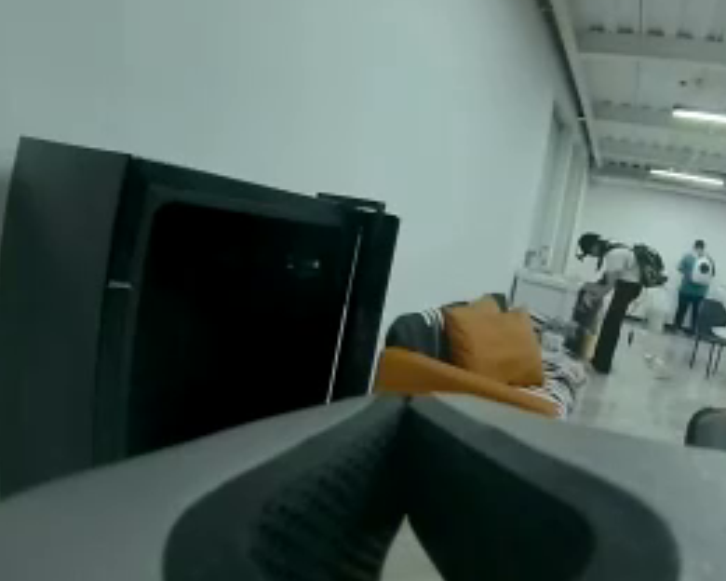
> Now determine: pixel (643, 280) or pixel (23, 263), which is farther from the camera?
pixel (643, 280)
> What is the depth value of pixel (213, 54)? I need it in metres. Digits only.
0.711
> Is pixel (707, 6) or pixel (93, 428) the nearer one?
pixel (93, 428)
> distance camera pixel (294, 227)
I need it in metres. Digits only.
0.616
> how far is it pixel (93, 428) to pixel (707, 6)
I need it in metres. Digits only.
3.451
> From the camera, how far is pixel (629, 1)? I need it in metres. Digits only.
2.064
